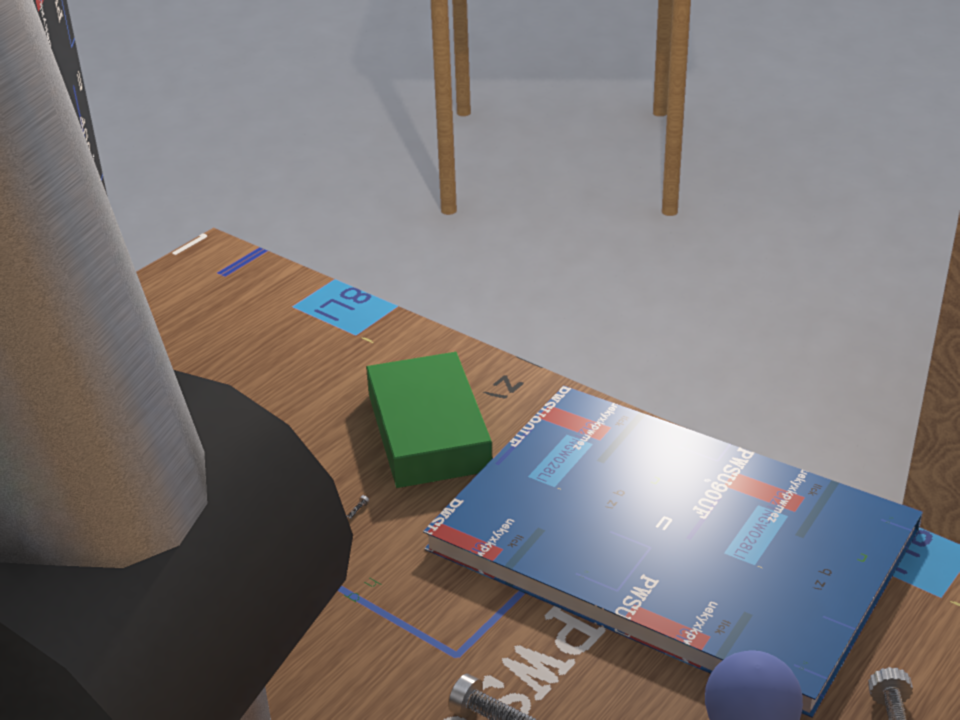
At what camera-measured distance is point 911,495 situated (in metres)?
1.729

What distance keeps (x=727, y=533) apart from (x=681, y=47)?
1.628 m

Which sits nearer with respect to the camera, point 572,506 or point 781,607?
point 781,607

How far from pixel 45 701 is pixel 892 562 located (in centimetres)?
44.8

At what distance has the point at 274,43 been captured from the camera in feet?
10.043

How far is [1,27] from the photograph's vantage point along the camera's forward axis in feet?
1.179

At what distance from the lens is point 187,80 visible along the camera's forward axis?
2919 millimetres

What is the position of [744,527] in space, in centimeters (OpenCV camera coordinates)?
(13.7, 8.7, 73.3)

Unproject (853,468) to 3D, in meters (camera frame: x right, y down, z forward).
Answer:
(0.493, 0.143, 1.870)

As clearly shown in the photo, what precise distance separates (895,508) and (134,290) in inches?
18.33

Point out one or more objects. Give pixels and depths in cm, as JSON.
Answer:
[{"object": "book", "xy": [678, 539], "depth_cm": 72.7}]

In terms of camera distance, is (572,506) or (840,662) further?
(572,506)

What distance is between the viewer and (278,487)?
466mm

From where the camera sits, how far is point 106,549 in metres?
0.415

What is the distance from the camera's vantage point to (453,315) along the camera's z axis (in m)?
2.189

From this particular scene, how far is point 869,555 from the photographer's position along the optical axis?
714mm

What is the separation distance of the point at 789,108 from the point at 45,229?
2508mm

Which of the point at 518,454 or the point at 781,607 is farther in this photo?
the point at 518,454
